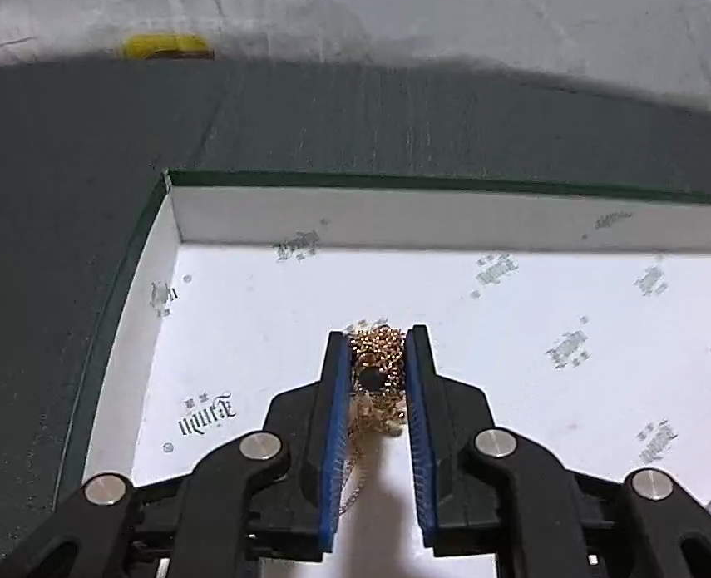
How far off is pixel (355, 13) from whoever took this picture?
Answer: 12.9 inches
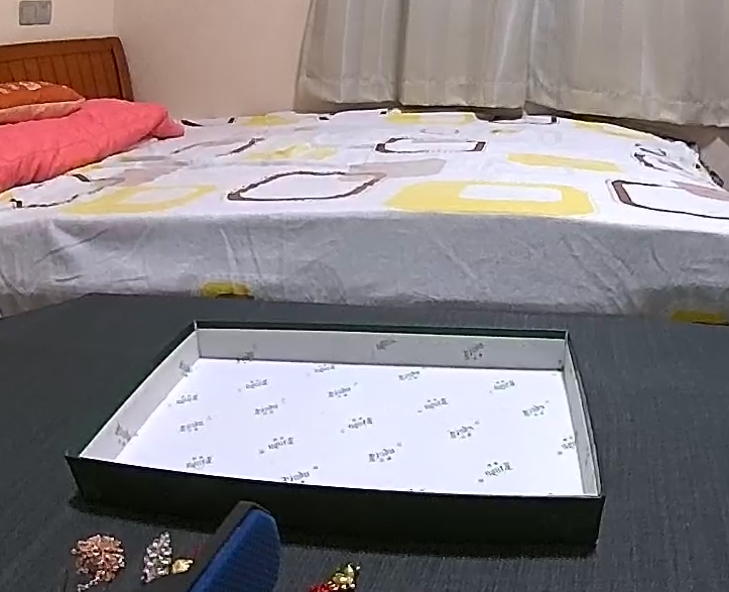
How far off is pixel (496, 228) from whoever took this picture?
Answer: 26.8 inches
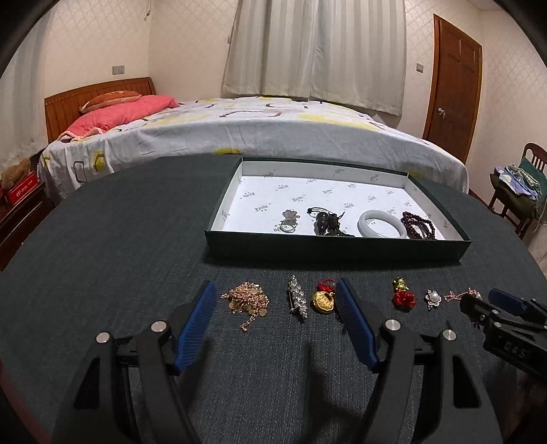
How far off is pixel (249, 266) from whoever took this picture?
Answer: 7.8 inches
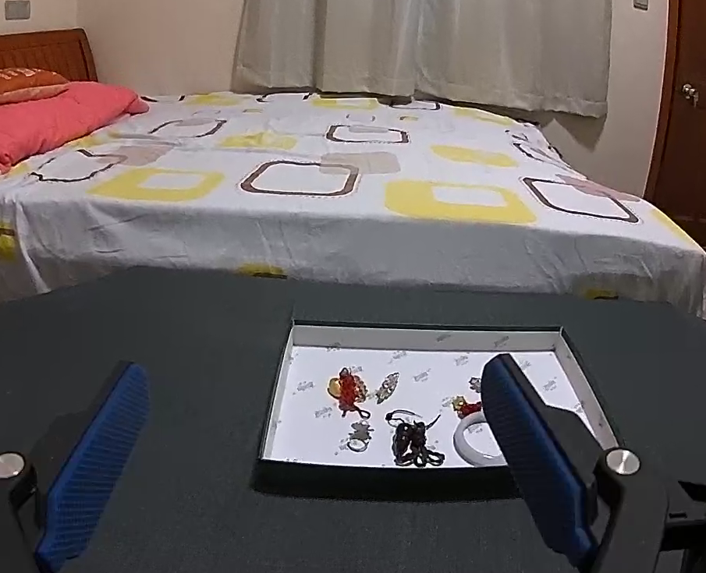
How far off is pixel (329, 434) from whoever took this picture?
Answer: 16.9 inches
